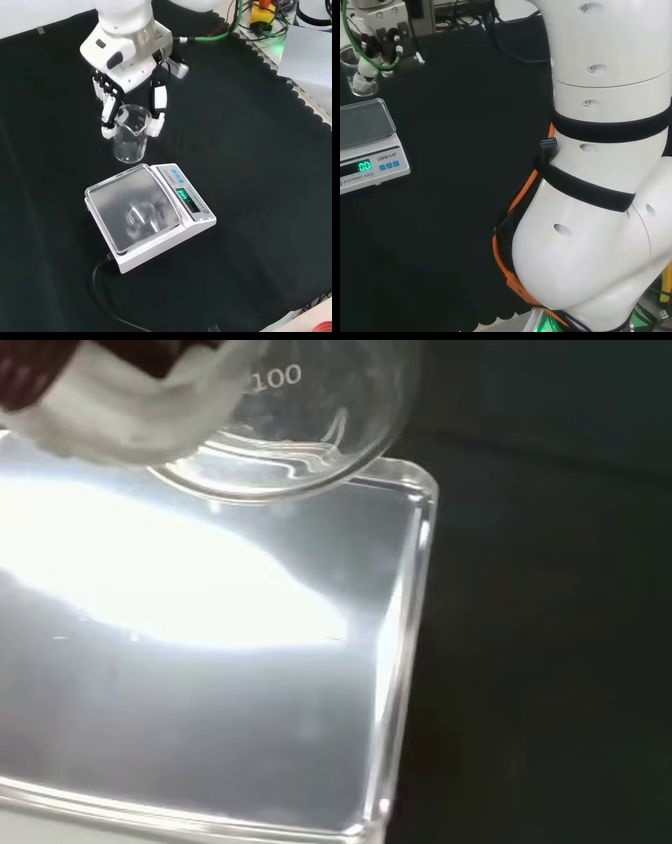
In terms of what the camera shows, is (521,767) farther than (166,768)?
Yes

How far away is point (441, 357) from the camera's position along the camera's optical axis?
0.504 m

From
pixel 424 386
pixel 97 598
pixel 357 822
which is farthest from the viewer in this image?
pixel 424 386

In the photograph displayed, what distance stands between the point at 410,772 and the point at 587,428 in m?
0.234

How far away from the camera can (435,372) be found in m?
0.494

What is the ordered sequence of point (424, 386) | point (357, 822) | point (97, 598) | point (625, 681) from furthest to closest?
1. point (424, 386)
2. point (625, 681)
3. point (97, 598)
4. point (357, 822)

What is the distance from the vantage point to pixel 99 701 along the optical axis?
0.271 metres

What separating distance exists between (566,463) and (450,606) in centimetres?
11.9

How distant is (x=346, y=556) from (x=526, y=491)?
0.528 ft

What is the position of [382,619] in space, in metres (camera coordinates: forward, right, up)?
(0.293, 0.016, -0.009)

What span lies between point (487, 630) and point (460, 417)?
143 millimetres

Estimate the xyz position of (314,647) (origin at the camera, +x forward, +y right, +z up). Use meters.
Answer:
(0.286, -0.007, -0.019)

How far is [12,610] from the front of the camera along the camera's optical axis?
28.8 centimetres

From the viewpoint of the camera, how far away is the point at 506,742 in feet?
1.133

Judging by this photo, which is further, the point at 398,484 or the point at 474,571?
the point at 474,571

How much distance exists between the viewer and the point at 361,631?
0.951ft

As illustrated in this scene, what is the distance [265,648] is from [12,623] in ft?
0.279

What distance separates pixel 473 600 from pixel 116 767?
0.188m

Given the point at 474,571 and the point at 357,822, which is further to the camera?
the point at 474,571

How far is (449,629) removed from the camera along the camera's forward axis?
0.380 metres

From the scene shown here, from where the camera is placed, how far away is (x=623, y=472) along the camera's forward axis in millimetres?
449

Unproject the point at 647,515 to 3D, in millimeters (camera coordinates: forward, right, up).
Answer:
(431, 153, 38)

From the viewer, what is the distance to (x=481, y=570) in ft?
1.320
